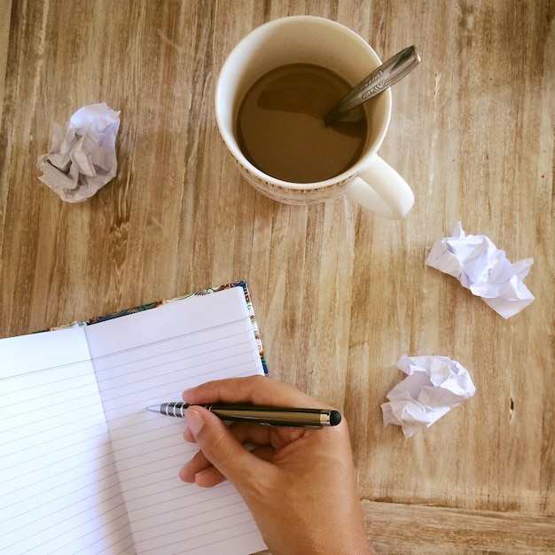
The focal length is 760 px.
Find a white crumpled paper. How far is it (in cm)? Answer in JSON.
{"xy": [483, 270], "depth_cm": 49.2}
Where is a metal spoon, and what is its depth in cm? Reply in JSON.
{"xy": [376, 82], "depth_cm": 37.8}
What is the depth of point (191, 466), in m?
0.473
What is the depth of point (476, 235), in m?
0.503
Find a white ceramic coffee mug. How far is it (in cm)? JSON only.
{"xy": [343, 64], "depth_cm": 41.6}
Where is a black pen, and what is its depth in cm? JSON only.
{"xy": [258, 414], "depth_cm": 43.8}
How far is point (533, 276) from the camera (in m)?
0.503
